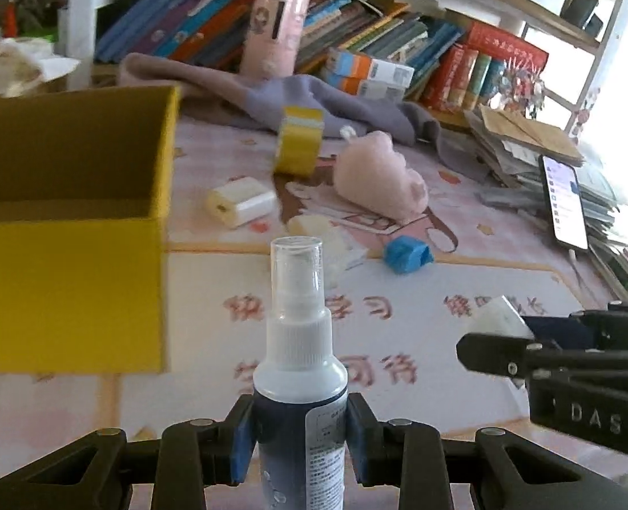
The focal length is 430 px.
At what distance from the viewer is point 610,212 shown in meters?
0.654

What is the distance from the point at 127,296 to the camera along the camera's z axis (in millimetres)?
204

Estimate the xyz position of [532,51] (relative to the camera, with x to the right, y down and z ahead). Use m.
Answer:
(0.470, -0.454, 0.761)

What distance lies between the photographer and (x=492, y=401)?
29.9 cm

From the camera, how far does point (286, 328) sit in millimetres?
122

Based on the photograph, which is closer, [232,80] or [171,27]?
[232,80]

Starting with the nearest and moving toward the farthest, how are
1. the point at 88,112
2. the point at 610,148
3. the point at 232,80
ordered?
1. the point at 88,112
2. the point at 232,80
3. the point at 610,148

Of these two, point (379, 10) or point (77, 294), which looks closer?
point (77, 294)

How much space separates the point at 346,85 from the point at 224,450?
0.685 m

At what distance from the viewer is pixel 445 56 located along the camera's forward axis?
742 mm

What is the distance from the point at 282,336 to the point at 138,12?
0.701 metres

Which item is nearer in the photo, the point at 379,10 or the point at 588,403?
the point at 588,403

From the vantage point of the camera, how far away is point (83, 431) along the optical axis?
206 mm

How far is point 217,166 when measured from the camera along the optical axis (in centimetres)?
48.4

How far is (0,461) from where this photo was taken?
0.172 meters

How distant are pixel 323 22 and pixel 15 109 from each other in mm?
534

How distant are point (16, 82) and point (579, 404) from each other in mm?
601

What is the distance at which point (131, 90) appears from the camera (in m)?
0.326

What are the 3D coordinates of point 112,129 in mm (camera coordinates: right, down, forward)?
(-178, -116, 340)

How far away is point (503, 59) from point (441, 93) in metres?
0.170

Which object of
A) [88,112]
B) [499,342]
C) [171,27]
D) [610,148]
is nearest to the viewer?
[499,342]

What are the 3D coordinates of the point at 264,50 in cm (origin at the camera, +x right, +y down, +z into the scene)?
(-7.4, -31.9, 60.4)

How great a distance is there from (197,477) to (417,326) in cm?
29.8
